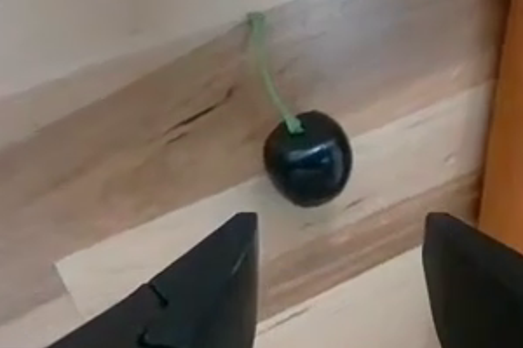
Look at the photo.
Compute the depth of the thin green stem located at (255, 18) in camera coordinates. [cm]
15.6cm
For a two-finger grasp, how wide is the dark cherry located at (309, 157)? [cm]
2.3cm
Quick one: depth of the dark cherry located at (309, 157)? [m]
0.149m
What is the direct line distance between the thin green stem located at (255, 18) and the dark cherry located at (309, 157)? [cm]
4.1cm
